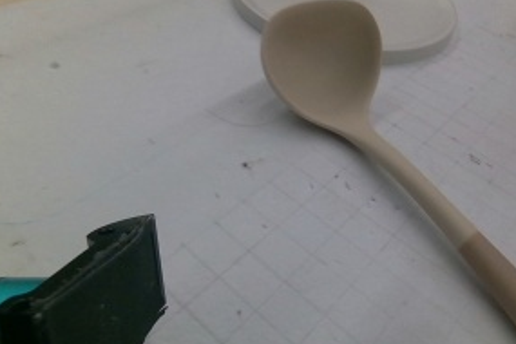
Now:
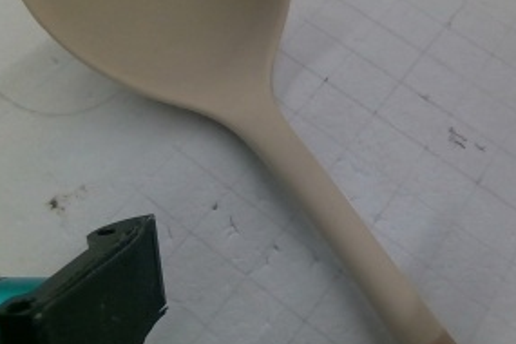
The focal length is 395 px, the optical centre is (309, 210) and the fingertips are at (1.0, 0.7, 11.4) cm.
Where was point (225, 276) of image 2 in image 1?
[345, 208]
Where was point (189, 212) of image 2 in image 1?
[322, 177]
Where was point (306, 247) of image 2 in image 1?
[391, 201]
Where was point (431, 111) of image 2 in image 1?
[458, 145]
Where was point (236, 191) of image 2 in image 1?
[348, 170]
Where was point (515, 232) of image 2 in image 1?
out of view
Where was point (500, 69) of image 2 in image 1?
[497, 129]
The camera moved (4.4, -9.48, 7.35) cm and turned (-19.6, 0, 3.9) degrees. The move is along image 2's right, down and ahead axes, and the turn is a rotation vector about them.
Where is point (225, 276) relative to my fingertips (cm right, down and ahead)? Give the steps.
In image 1: (345, 208)
Lens distortion: small
Without the rotation = (345, 208) rotated by (19.6, 0, -3.9) degrees = (342, 64)
Parallax in y = 64 − 276 = -212 px
Pixels from centre = 64 − 210 = -146 px
Depth = (focal length × move down − pixels from centre × move ahead) / parallax = (395 × (-9.48) − (-146) × 7.35) / (-212) = (-3744.6 − (-1073.1)) / (-212) = -2671.5 / (-212) = 12.6 cm
Right of the camera = (x − centre x) × depth / focal length = (225 − 309) × 12.6 / 395 = -2.7 cm
Down from the camera = (y − centre y) × depth / focal length = (276 − 210) × 12.6 / 395 = 2.1 cm
Offset = (right, down, depth) − fingertips = (-2.7, 2.1, 12.6) − (1.0, 0.7, 11.4) = (-3.7, 1.4, 1.2) cm
Between the fingers? maybe
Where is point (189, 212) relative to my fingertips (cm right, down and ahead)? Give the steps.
In image 1: (322, 177)
Lens distortion: small
Without the rotation = (322, 177) rotated by (19.6, 0, -3.9) degrees = (316, 30)
Parallax in y = 30 − 212 = -182 px
Pixels from centre = 30 − 210 = -180 px
Depth = (focal length × move down − pixels from centre × move ahead) / parallax = (395 × (-9.48) − (-180) × 7.35) / (-182) = (-3744.6 − (-1323)) / (-182) = -2421.6 / (-182) = 13.3 cm
Right of the camera = (x − centre x) × depth / focal length = (189 − 309) × 13.3 / 395 = -4.0 cm
Down from the camera = (y − centre y) × depth / focal length = (212 − 210) × 13.3 / 395 = 0.1 cm
Offset = (right, down, depth) − fingertips = (-4.0, 0.1, 13.3) − (1.0, 0.7, 11.4) = (-5.0, -0.6, 1.9) cm
Between the fingers? no
